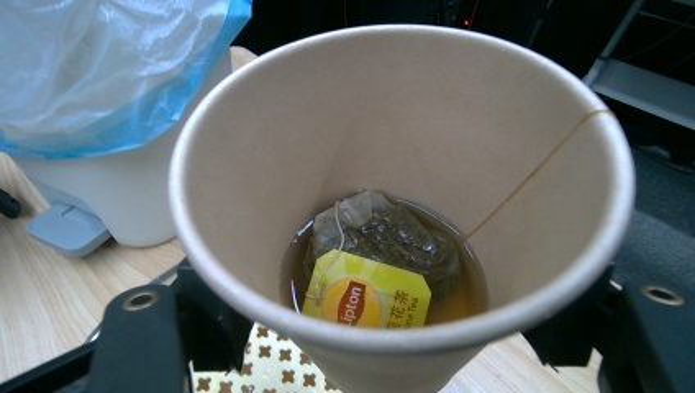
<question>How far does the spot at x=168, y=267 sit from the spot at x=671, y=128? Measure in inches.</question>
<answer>The distance is about 84.2 inches.</answer>
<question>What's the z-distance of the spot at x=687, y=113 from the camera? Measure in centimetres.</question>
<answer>141.0 centimetres.</answer>
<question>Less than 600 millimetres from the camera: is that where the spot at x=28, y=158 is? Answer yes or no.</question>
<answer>Yes</answer>
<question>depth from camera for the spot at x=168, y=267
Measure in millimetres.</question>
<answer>I'd say 335 millimetres.</answer>
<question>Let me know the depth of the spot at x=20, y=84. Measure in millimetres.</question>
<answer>I'd estimate 208 millimetres.</answer>
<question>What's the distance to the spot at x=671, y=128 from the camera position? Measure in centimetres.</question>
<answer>It's 162.4 centimetres away.</answer>
